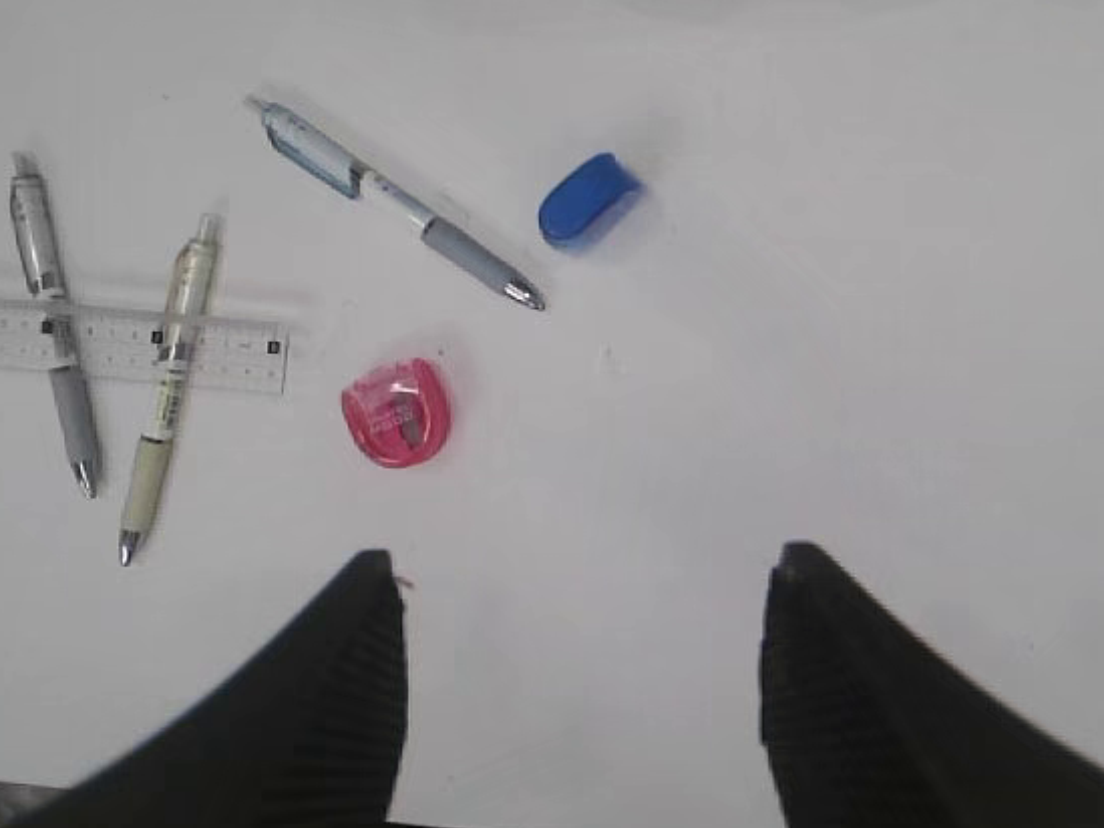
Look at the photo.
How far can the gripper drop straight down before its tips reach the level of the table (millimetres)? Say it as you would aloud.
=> Two hundred sixty-one millimetres.
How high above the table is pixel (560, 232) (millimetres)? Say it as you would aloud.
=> Thirty-five millimetres.
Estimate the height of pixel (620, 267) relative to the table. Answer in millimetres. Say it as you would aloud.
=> Zero millimetres.
